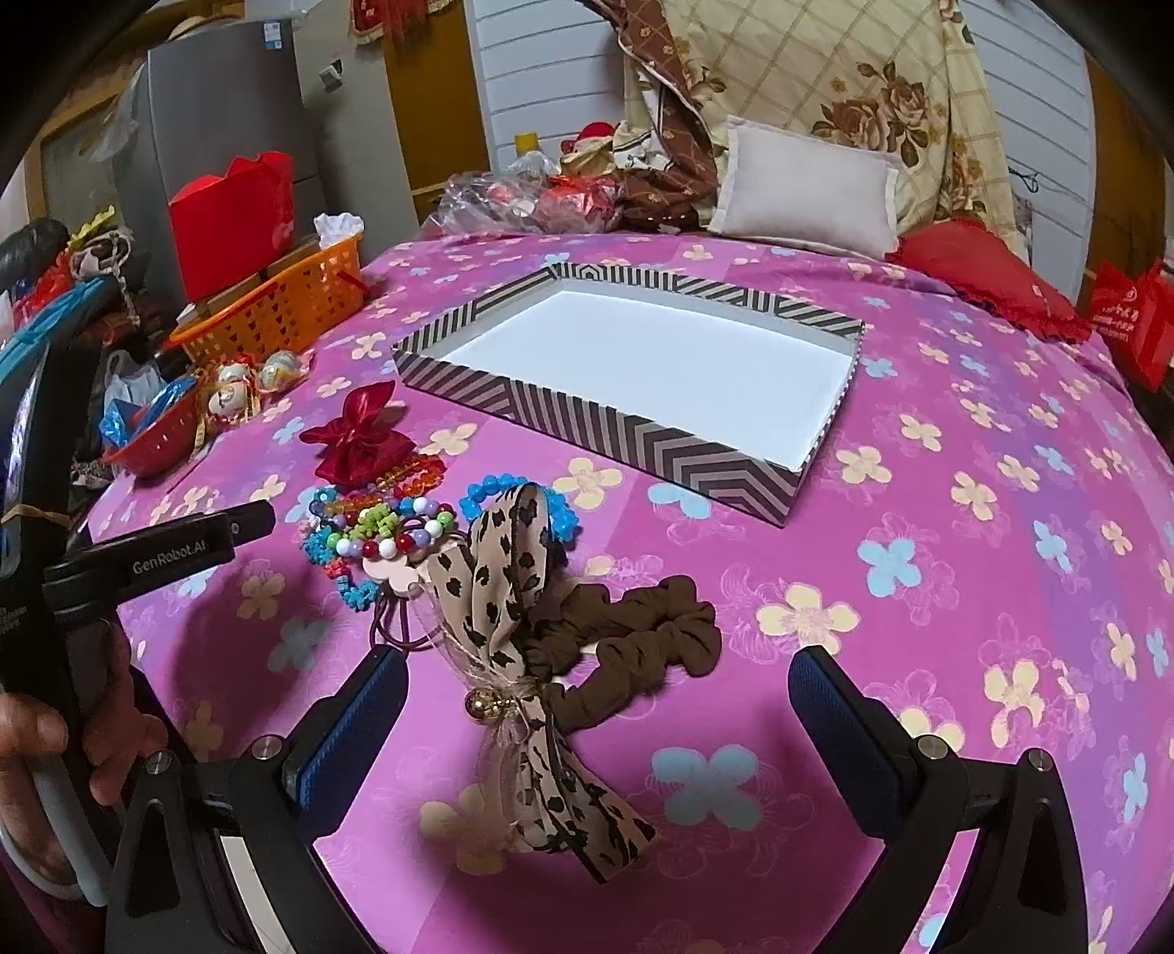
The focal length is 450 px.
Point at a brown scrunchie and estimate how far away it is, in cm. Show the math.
Position in the image: (658, 627)
Edges: (595, 584), (644, 691)
Size in the image = √((644 − 595)² + (691 − 584)²) = 118 px
Physical size ≈ 4.5 cm
Distance from the camera = focal length × physical size ÷ size in the image = 450 × 4.5 ÷ 118 = 17.2 cm
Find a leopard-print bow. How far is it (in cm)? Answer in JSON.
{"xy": [544, 800], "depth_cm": 12.0}
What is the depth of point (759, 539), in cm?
21.1
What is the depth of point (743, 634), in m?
0.178
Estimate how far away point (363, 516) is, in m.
0.235
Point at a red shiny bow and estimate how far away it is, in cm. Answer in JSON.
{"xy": [365, 448], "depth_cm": 27.2}
